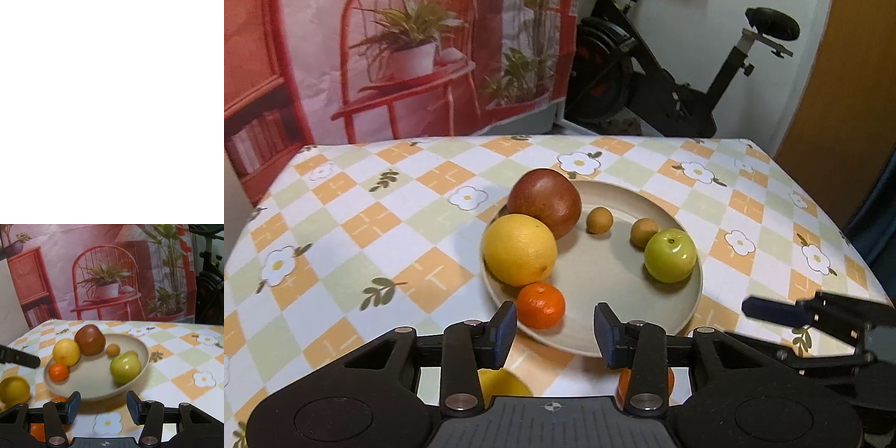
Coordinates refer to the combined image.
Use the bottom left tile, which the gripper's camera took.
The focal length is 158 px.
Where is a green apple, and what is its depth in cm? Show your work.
Position in the image: (126, 368)
Edge pixels: (111, 374), (140, 362)
Size in pixels = √((140 − 111)² + (374 − 362)²) = 31 px
Real size ≈ 4.8 cm
Distance = focal length × real size / size in pixels = 158 × 4.8 / 31 = 24.5 cm
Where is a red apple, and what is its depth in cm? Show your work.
Position in the image: (90, 340)
Edge pixels: (83, 326), (97, 354)
Size in pixels = √((97 − 83)² + (354 − 326)²) = 31 px
Real size ≈ 6.4 cm
Distance = focal length × real size / size in pixels = 158 × 6.4 / 31 = 32.6 cm
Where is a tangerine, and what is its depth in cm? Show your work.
Position in the image: (58, 372)
Edge pixels: (48, 375), (68, 369)
Size in pixels = √((68 − 48)² + (375 − 369)²) = 21 px
Real size ≈ 3.7 cm
Distance = focal length × real size / size in pixels = 158 × 3.7 / 21 = 27.8 cm
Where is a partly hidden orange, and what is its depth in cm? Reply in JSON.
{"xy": [37, 429], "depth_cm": 16.7}
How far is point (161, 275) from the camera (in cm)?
91.1
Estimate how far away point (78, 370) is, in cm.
29.8
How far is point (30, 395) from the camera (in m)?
0.266
